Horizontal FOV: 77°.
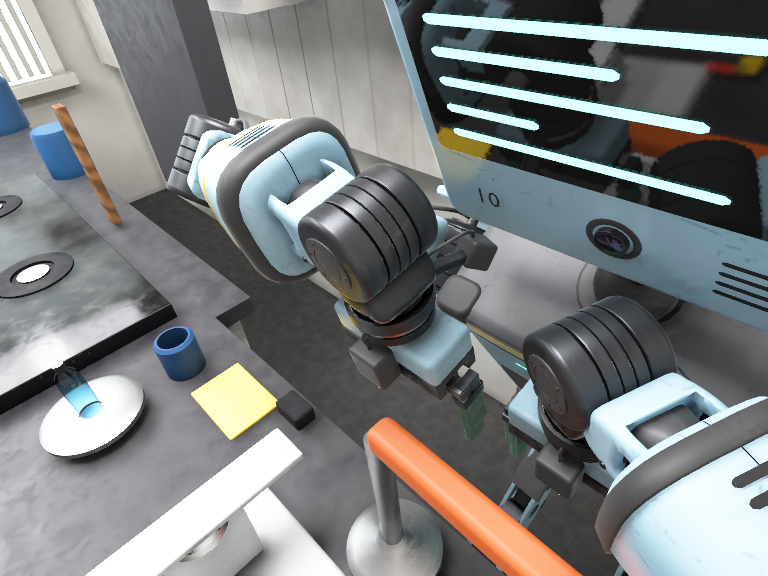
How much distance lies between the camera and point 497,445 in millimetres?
1653

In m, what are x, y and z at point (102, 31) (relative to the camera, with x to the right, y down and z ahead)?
(-1.560, -1.421, 2.655)

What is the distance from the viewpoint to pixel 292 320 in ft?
7.393

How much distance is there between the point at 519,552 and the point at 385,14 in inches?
47.97

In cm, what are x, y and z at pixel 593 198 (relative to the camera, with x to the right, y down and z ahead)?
(13.6, -5.8, 31.1)

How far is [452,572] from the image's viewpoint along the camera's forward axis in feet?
1.784

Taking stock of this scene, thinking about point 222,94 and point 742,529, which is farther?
point 222,94

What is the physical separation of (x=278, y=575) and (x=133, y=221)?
1040 mm

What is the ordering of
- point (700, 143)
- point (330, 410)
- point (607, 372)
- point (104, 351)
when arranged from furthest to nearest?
1. point (330, 410)
2. point (104, 351)
3. point (607, 372)
4. point (700, 143)

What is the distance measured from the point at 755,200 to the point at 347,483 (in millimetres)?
555

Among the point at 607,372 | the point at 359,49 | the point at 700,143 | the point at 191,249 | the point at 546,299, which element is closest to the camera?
the point at 700,143

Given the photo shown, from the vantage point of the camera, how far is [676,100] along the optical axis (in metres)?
0.223

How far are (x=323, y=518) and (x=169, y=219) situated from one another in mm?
2954

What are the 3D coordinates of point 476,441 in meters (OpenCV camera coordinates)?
(0.323, 0.536, 1.672)

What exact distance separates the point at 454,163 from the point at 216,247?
2648 millimetres

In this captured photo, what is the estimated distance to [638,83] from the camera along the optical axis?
229mm

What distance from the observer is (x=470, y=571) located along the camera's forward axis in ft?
1.781

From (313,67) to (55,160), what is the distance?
0.848 m

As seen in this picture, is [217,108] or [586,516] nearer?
[217,108]

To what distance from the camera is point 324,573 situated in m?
0.531

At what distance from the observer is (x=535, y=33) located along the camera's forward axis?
24.5 centimetres

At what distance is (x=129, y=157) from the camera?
3.260m

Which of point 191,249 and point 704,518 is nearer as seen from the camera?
point 704,518
